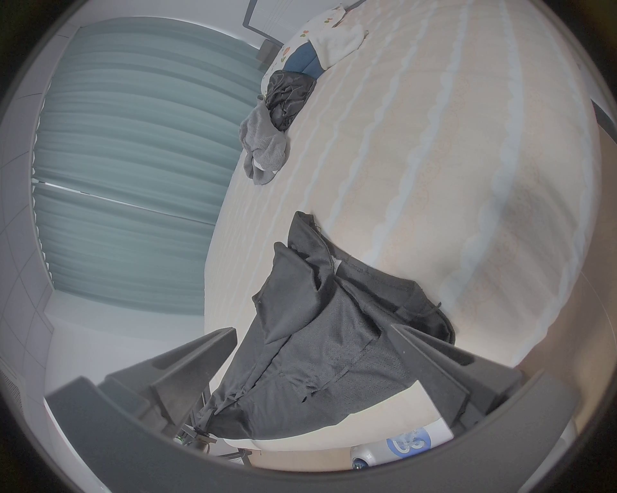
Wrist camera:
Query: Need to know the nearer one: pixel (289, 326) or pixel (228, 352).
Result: Pixel (228, 352).
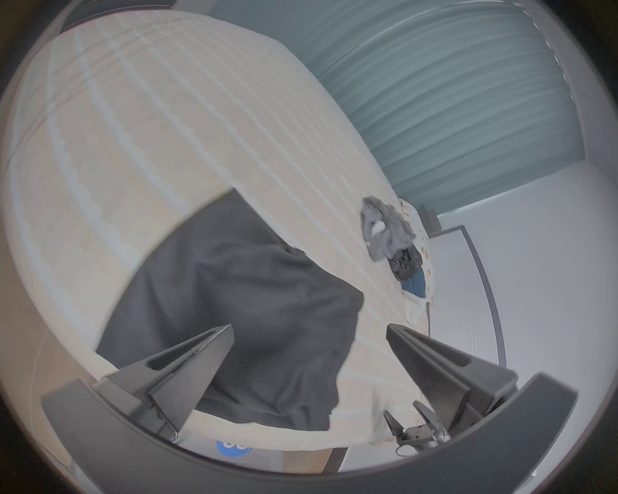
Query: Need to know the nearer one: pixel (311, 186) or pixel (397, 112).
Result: Pixel (311, 186).
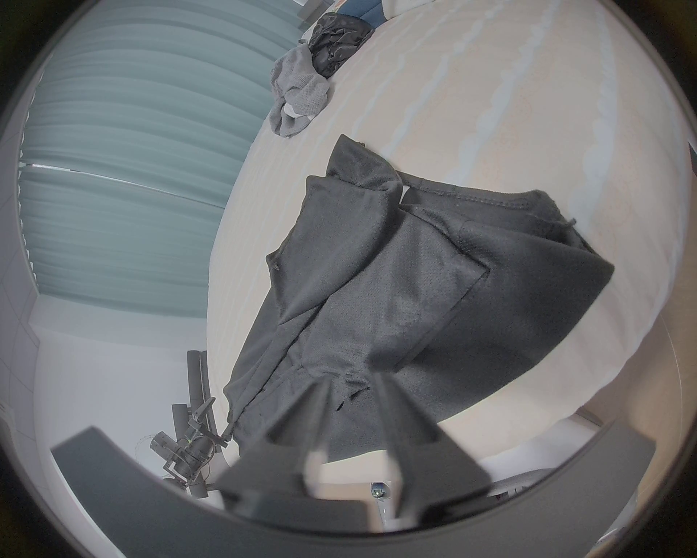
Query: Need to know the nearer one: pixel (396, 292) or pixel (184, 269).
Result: Pixel (396, 292).
